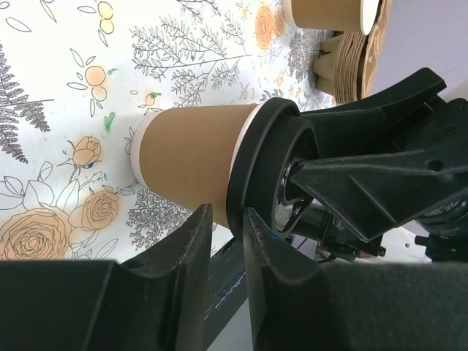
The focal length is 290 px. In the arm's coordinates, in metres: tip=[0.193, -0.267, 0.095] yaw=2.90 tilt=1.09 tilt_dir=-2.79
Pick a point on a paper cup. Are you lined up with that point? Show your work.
Paper cup: at (329, 14)
Where the gripper would land if lowered straight down: (223, 212)
Gap right in the picture ≈ 0.246 m
Gap up in the picture ≈ 0.126 m
Picture right, in the arm's axes = (cos(yaw), sin(yaw)) = (cos(2.90), sin(2.90)) = (-0.971, 0.239)
Picture up, in the arm's axes = (-sin(yaw), cos(yaw)) = (-0.239, -0.971)
Move = gap right × picture right + gap up × picture up = 0.246 × (-0.971, 0.239) + 0.126 × (-0.239, -0.971) = (-0.269, -0.064) m
New position = tip + move = (0.193, -0.267) + (-0.269, -0.064) = (-0.076, -0.331) m
Length of the move = √((-0.269)² + (-0.064)²) = 0.277 m
Lined up (within 0.02 m)? 0.277 ≥ 0.02, so no
